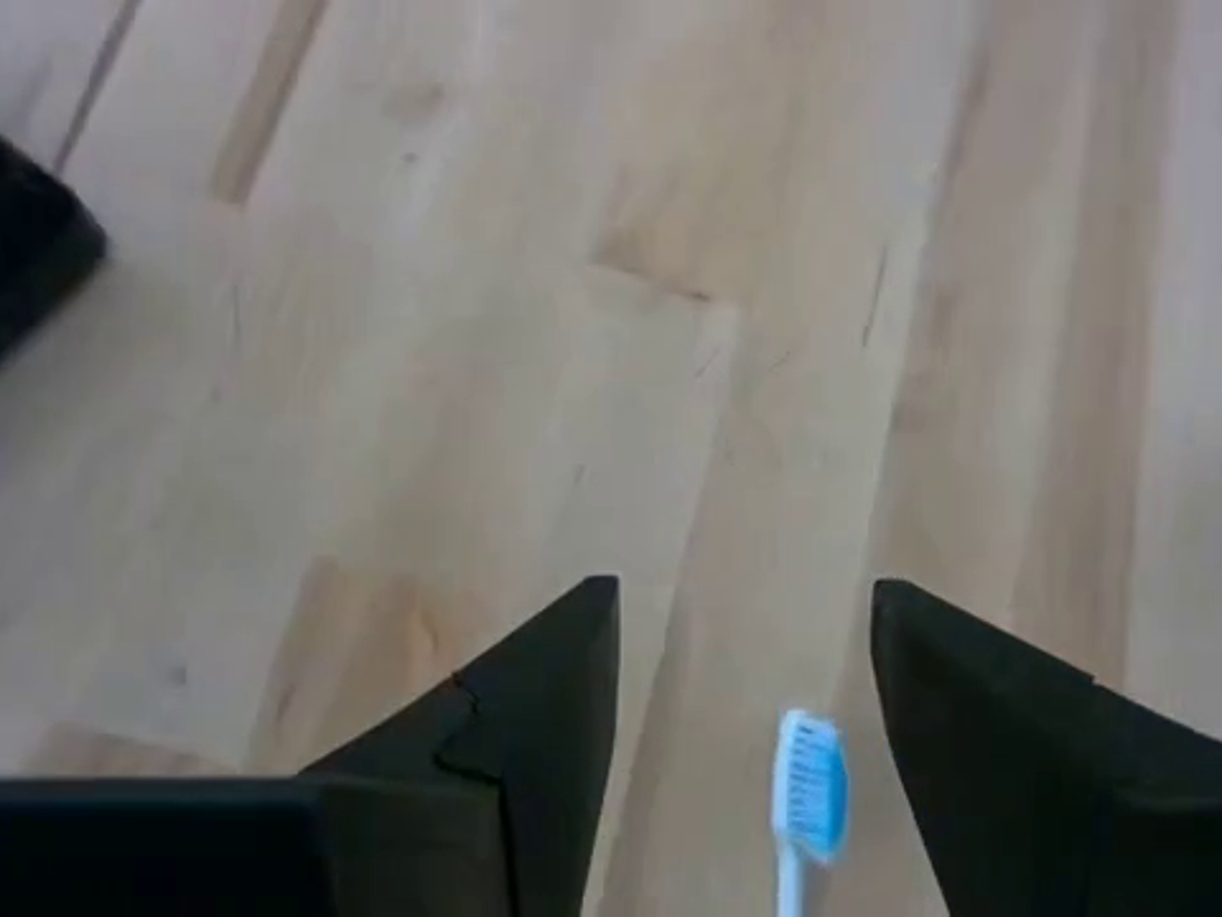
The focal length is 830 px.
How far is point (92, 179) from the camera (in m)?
0.204
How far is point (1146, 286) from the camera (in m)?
0.246
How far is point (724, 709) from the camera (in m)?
0.202
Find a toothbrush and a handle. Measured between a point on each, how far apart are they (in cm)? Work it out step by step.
Toothbrush: at (808, 767), depth ≈ 19.0 cm
Handle: at (793, 869), depth ≈ 19.6 cm
Gap in the image plane ≈ 2.7 cm
Depth gap = 19.6 - 19.0 = 0.6 cm
Straight-line distance = √(gap in the image plane² + depth gap²) = √(2.7² + 0.6²) = 2.8 cm
